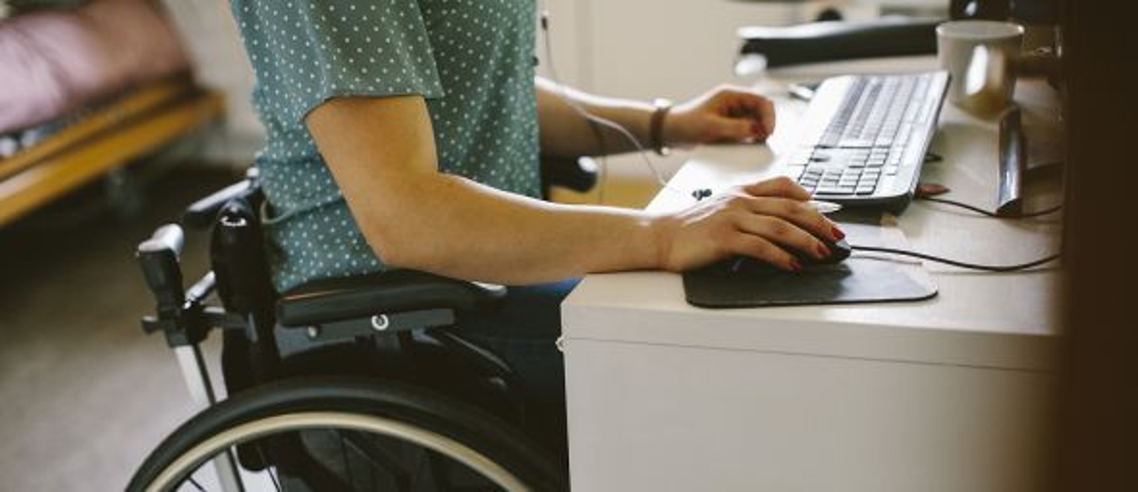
What distance is the computer keyboard from the camera at?
1.72 m.

I need the width of the white mug.
0.09 m.

Can you estimate how far the mouse pad at x=816, y=278 is from the computer keyboard at x=868, y=137?
0.34 m.

